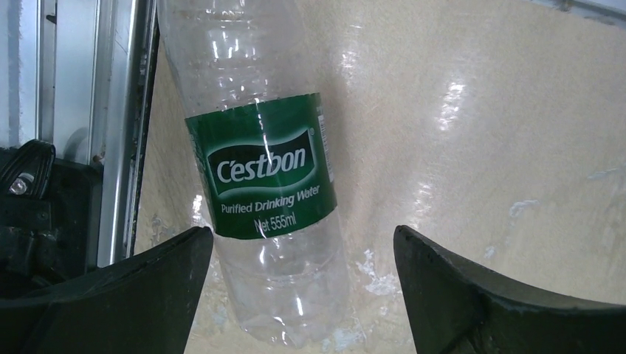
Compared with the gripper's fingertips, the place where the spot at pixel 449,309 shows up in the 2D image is lower.
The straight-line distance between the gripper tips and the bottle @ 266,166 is 4cm.
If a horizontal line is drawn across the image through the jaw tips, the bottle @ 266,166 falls above it.
